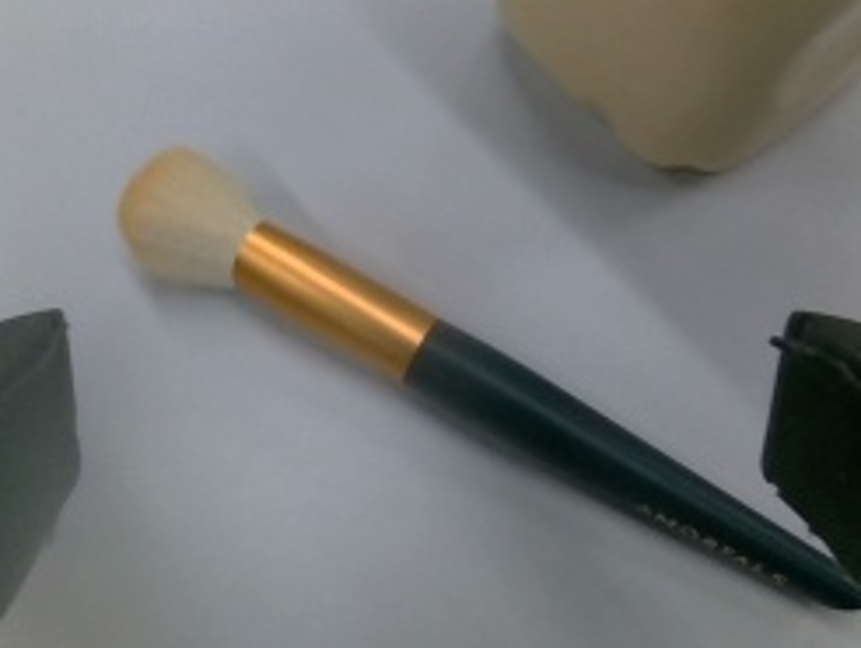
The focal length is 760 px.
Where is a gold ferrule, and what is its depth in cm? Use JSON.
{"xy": [295, 278], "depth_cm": 17.2}
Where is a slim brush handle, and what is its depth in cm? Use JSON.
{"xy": [463, 373], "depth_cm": 16.3}
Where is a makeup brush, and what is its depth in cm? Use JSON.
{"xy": [197, 229], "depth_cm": 17.1}
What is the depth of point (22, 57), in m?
0.225
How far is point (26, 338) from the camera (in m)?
0.075
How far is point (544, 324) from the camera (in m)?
0.180
